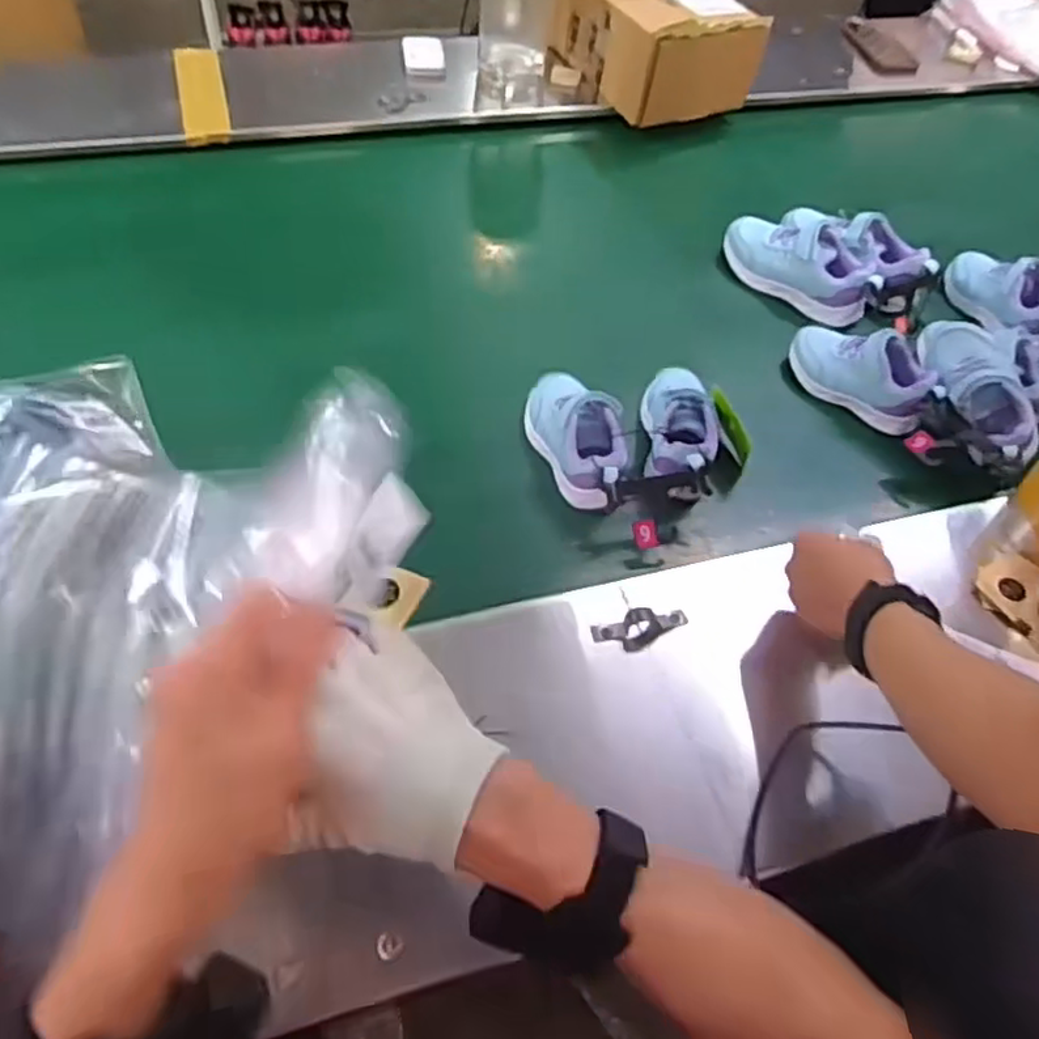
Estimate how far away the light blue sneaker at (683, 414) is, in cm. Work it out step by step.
Edge pixels: (679, 366), (679, 472)
Actual size across the line of sight ≈ 10.1 cm
Apparent size = 472 - 366 = 106 px
Focal length ≈ 800 px
Distance from the camera = focal length × actual size / apparent size = 800 × 10.1 / 106 = 76.2 cm
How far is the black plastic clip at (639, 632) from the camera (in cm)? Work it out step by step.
Edge pixels: (601, 643), (676, 610)
Actual size across the line of sight ≈ 6.5 cm
Apparent size = √((676 - 601)² + (643 - 610)²) = 82 px
Distance from the camera = focal length × actual size / apparent size = 800 × 6.5 / 82 = 63.4 cm
